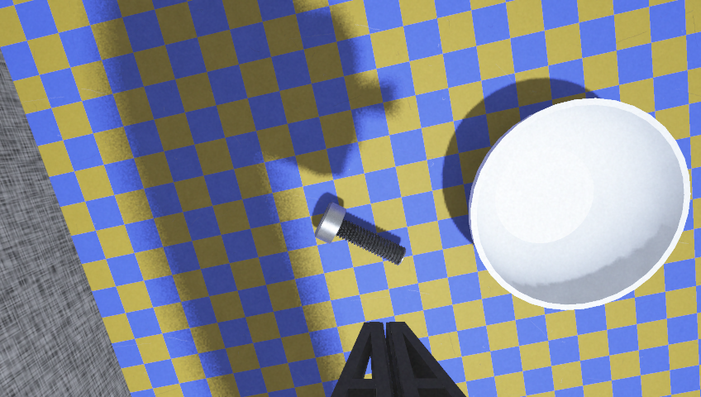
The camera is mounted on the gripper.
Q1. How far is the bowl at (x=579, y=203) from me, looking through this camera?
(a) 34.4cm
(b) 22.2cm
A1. b

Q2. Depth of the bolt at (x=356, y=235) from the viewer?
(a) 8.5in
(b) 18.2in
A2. a

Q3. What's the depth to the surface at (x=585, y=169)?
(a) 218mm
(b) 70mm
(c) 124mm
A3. a

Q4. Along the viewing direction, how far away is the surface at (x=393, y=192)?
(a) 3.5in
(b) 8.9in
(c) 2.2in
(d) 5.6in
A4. b

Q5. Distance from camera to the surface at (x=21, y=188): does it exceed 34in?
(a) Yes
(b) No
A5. b

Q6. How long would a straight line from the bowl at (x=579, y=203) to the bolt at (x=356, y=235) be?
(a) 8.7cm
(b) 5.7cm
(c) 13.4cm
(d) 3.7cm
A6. c

